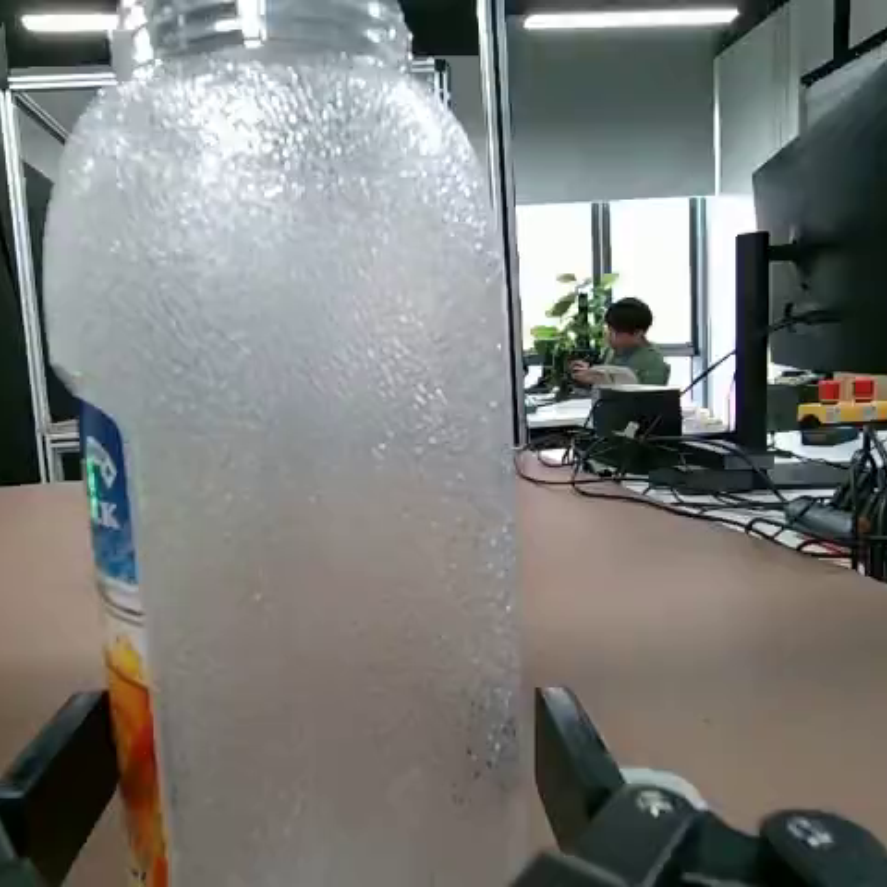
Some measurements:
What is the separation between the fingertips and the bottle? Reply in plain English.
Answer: The Euclidean distance from the gripper fingertips to the bottle is 7.4 centimeters.
